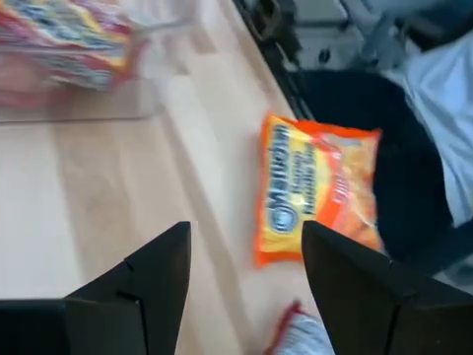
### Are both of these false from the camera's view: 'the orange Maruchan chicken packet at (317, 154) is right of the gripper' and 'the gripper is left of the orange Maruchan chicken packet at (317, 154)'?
no

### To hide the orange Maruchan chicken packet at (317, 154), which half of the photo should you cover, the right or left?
right

